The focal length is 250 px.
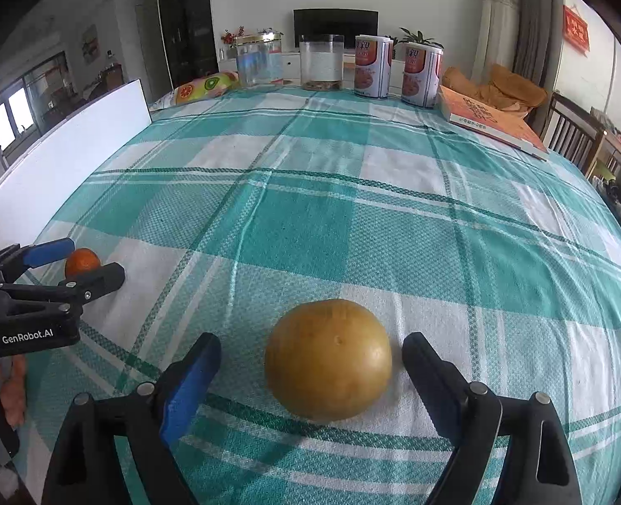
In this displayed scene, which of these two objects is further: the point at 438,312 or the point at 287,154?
the point at 287,154

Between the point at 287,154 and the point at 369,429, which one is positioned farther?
the point at 287,154

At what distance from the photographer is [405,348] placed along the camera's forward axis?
0.102 metres

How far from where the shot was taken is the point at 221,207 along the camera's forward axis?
182mm

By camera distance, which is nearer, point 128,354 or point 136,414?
point 136,414

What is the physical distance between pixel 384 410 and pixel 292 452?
43 millimetres

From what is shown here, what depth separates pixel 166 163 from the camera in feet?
0.795

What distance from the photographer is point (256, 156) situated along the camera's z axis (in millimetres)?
232

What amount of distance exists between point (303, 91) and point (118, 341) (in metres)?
0.462

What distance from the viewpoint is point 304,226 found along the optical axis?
167 millimetres

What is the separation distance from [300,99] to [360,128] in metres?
0.151

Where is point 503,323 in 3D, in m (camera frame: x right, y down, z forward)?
(0.116, 0.040, 0.115)

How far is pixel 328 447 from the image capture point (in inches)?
3.24

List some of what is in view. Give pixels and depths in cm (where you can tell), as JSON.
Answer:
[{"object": "yellow-brown fruit", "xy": [328, 359], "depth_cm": 7.0}, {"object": "orange", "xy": [82, 261]}]

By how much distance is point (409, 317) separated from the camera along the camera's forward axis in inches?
4.83

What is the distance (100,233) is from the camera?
6.82 inches

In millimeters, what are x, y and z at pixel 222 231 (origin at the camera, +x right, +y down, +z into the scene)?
(-59, -14, 164)

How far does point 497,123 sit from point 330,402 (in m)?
0.467
